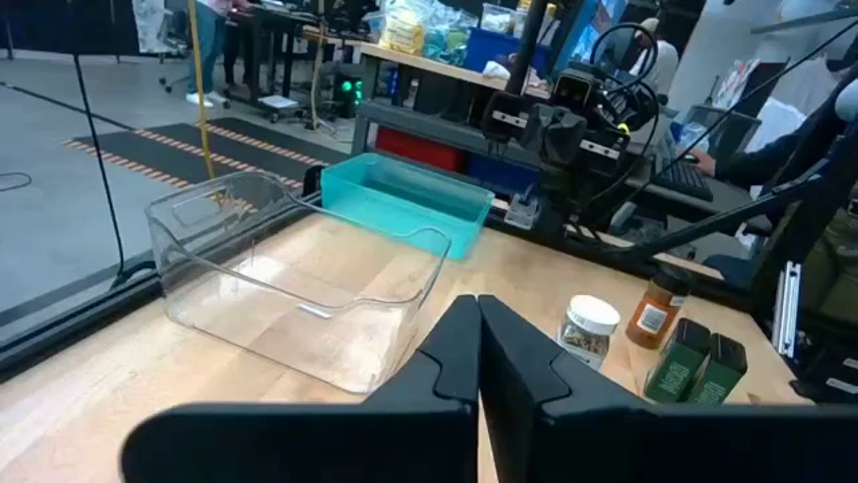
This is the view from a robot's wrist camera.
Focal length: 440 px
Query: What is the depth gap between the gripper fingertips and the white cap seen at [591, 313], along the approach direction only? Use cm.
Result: Roughly 25.6cm.
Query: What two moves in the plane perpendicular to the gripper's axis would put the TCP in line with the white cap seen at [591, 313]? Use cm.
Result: Right: 13.5cm, then down: 13.8cm.
